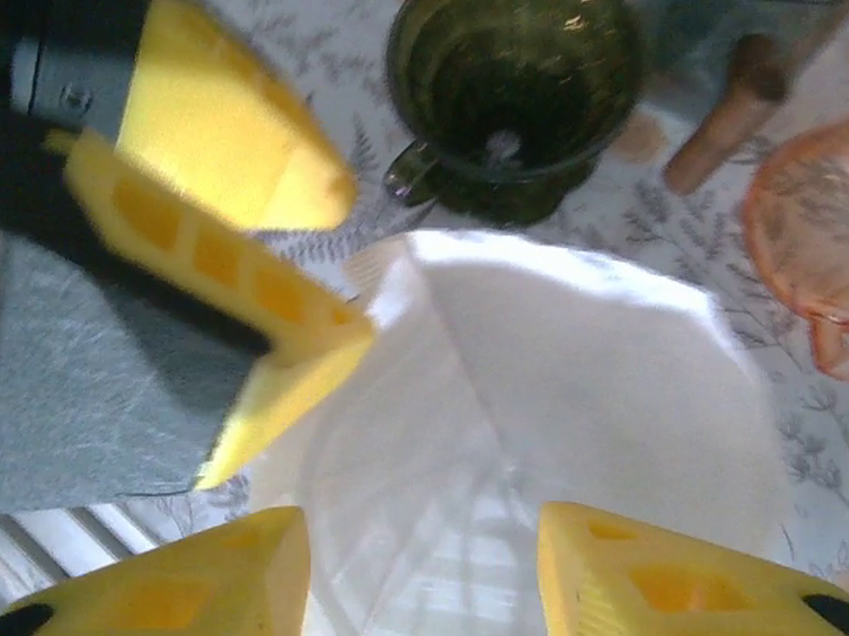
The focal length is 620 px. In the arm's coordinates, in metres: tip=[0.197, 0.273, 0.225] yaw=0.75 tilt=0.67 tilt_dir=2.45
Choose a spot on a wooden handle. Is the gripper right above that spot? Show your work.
Wooden handle: pixel (758, 73)
Where the gripper would land: (463, 469)
Error right in the picture ≈ 0.118 m
Error up in the picture ≈ 0.144 m
Picture right, in the arm's axes = (cos(yaw), sin(yaw)) = (cos(0.75), sin(0.75)) = (0.732, 0.682)
Picture up, in the arm's axes = (-sin(yaw), cos(yaw)) = (-0.682, 0.732)
Move = error right × picture right + error up × picture up = 0.118 × (0.732, 0.682) + 0.144 × (-0.682, 0.732) = (-0.012, 0.186) m
Target = tip + move = (0.197, 0.273) + (-0.012, 0.186) = (0.185, 0.459) m
Distance to move = √((-0.012)² + 0.186²) = 0.186 m
Lined up (within 0.02 m)? 0.186 ≥ 0.02, so no
